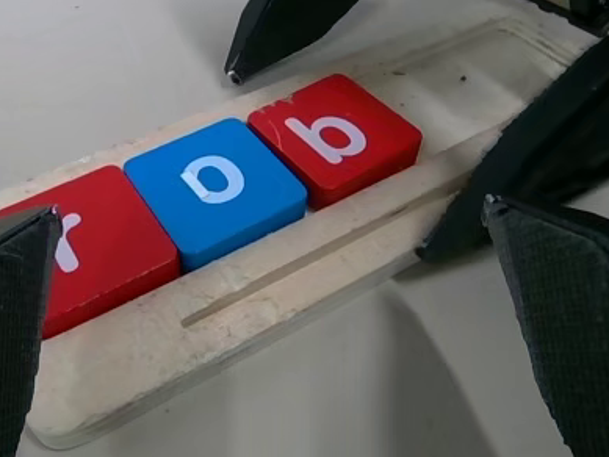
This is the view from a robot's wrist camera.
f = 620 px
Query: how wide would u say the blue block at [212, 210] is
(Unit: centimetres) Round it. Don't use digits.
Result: Three centimetres.
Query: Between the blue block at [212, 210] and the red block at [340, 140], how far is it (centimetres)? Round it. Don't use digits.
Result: Four centimetres.
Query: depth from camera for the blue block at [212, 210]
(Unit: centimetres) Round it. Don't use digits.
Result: Fourteen centimetres.
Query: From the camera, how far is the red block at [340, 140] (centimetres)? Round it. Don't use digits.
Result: Fifteen centimetres.
